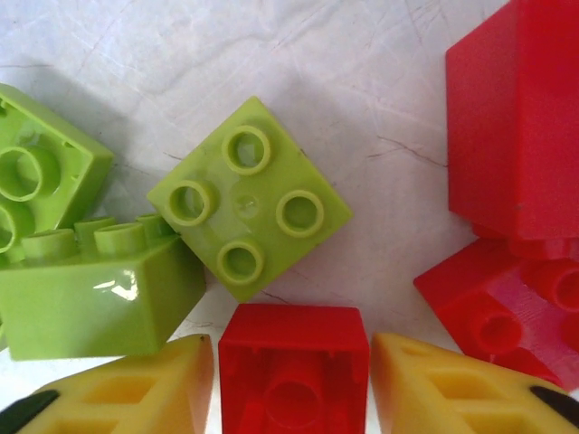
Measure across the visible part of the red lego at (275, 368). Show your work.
True span ≈ 3.1 cm
Edge pixels: (220, 368), (368, 368)
Span in the image = 368 - 220 = 148 px
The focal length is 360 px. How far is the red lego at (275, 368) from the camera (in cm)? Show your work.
Distance = focal length × true span / span in the image = 360 × 3.1 / 148 = 7.5 cm
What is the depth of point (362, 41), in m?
0.084
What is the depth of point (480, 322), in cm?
7.2
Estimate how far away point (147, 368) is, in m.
0.071
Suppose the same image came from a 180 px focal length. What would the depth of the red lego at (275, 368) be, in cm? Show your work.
Distance = focal length × true span / span in the image = 180 × 3.1 / 148 = 3.8 cm
